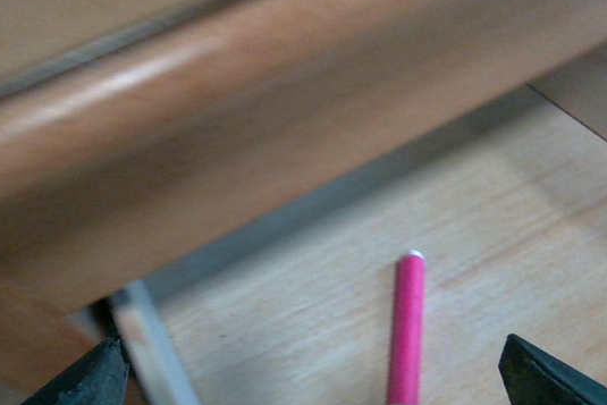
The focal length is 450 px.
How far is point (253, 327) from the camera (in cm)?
27.6
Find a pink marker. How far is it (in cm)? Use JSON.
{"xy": [403, 393], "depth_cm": 24.1}
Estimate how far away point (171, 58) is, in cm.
10.0
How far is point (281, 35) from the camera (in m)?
0.11
